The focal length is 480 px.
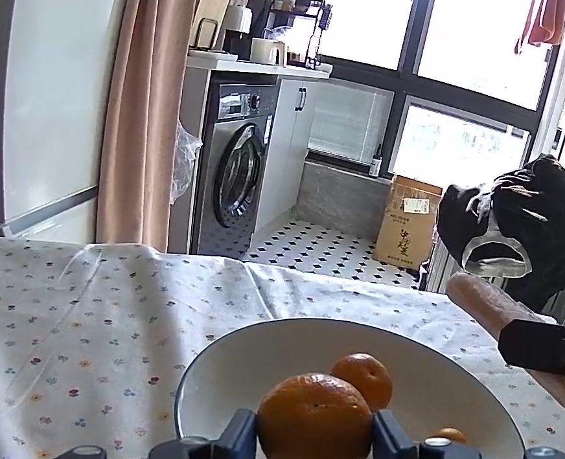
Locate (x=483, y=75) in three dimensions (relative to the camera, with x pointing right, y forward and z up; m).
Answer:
(1.111, 2.484, 0.915)

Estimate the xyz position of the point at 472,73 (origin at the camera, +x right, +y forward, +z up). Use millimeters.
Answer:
(1051, 2506, 926)

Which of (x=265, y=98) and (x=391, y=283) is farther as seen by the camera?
(x=391, y=283)

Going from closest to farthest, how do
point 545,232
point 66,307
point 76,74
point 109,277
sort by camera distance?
point 66,307
point 109,277
point 76,74
point 545,232

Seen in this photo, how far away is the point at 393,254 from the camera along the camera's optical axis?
251.4cm

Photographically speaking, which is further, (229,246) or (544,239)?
(229,246)

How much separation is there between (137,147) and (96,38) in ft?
1.005

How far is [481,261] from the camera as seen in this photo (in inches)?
45.90

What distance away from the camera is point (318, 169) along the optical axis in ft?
9.372

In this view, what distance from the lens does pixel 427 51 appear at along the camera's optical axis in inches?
101.00

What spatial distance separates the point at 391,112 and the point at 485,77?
59.9 cm

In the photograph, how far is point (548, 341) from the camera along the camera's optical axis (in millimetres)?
149

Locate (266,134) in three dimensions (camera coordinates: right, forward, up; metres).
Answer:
(-0.073, 2.129, 0.427)

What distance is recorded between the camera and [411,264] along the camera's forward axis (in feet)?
8.076

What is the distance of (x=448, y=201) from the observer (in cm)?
119.6

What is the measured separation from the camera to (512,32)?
231.9cm

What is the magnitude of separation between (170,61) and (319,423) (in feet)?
3.971

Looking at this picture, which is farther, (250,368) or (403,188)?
(403,188)

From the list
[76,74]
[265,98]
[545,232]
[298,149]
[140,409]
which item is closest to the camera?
[140,409]

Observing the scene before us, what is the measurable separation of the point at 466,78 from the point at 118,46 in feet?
6.850

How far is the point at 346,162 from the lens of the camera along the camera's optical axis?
2.895 meters

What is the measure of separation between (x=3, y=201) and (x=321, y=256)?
70.86 inches

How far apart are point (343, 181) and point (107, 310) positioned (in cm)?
252.0
